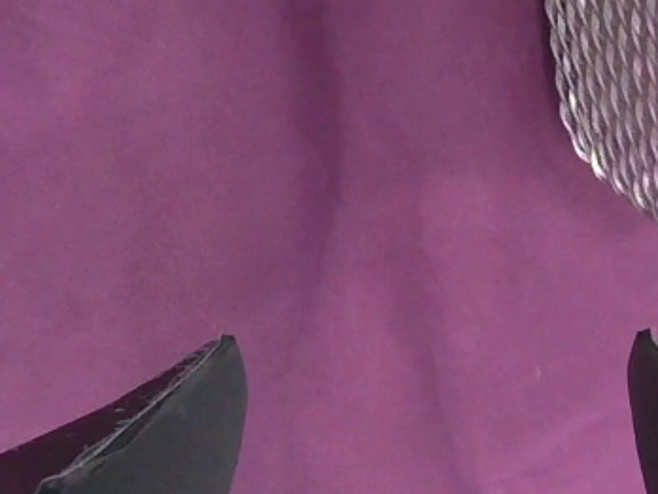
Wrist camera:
<question>what depth is the point at (195, 462) at</question>
<answer>12.2 centimetres.</answer>
<question>what depth is the point at (382, 46) at</question>
<answer>19.2 centimetres.</answer>
<question>what depth is the point at (8, 254) at</question>
<answer>17.8 centimetres.</answer>
<question>what depth is the point at (69, 156) at</question>
<answer>17.4 centimetres.</answer>
